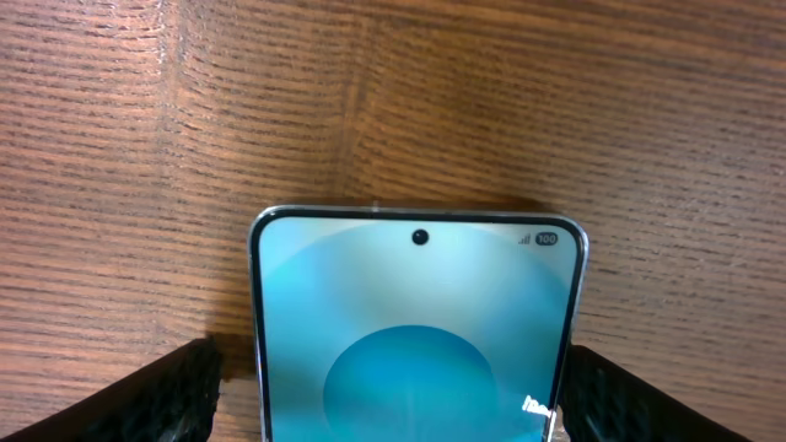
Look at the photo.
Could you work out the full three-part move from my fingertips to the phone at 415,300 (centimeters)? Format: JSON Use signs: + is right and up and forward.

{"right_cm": 0.6, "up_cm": 1.9, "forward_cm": -0.1}

